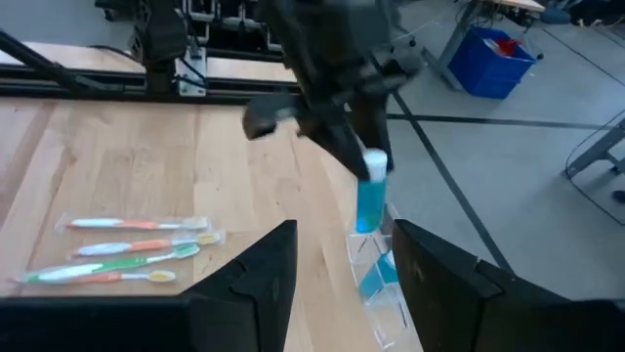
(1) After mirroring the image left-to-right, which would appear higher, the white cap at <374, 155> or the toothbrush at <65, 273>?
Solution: The white cap.
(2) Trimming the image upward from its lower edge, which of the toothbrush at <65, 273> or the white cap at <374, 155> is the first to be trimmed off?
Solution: The toothbrush.
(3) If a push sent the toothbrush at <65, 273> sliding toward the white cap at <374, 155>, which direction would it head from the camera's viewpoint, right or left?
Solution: Right.
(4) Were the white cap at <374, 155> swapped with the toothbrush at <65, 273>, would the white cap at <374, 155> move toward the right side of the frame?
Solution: No.
